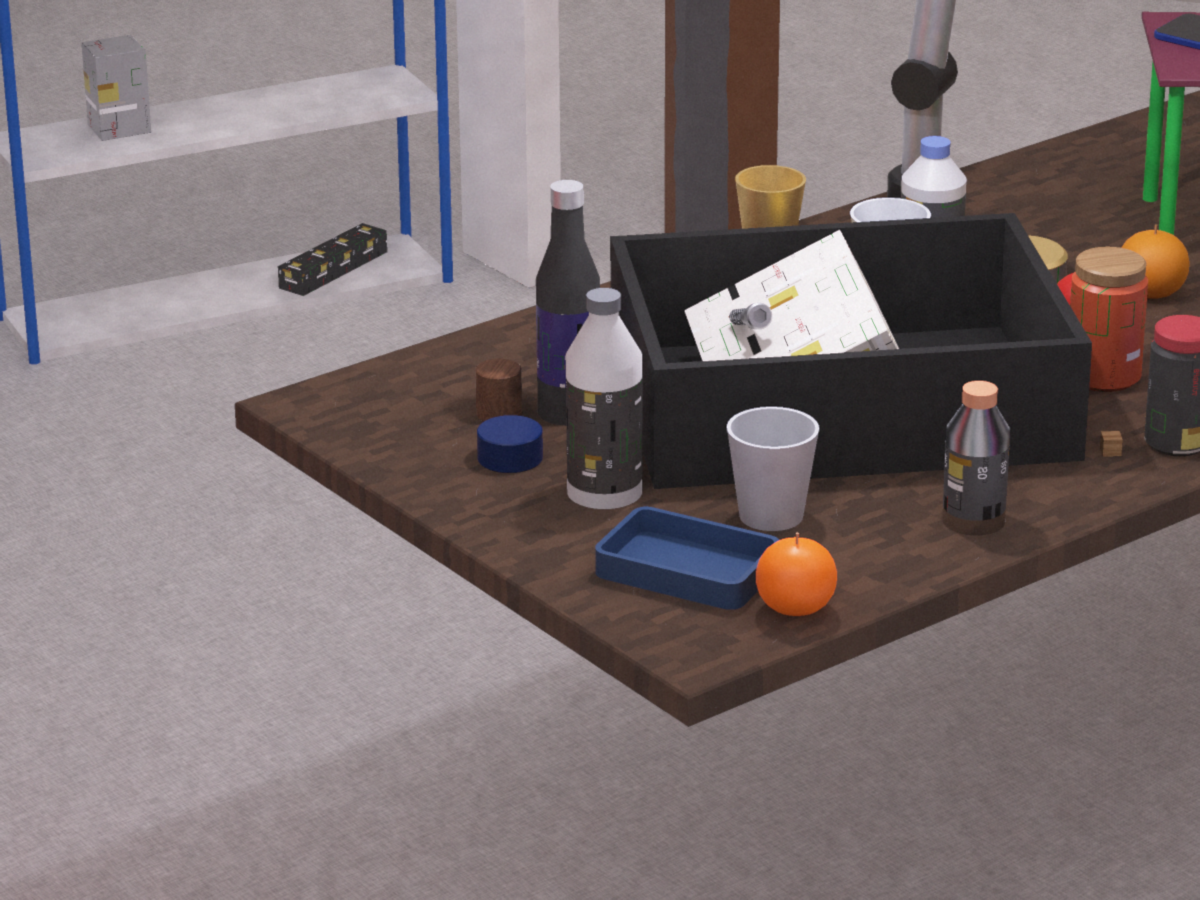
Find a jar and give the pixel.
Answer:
[1112, 313]

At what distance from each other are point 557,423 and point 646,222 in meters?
2.199

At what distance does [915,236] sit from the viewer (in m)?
3.399

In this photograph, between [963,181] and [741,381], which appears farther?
[963,181]

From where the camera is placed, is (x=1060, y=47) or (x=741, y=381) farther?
(x=1060, y=47)

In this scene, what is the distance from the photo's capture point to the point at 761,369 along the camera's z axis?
311.9 cm

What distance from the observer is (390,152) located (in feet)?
18.733

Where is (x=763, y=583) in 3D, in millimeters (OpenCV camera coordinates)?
(138, 112, 2931)

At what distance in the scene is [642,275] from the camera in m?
3.380

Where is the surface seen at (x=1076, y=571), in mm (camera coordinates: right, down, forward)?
(608, 155, 4444)

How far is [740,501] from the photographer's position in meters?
3.091

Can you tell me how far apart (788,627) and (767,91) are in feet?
7.906

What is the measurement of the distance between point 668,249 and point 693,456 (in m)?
0.299

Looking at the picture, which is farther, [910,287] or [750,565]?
[910,287]

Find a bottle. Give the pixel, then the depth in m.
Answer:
(561,297), 3.215 m

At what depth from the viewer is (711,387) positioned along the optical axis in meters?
3.121

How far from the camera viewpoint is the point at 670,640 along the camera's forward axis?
291.8 centimetres

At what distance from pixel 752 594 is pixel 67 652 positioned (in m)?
1.521

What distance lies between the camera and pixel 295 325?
5.117 metres
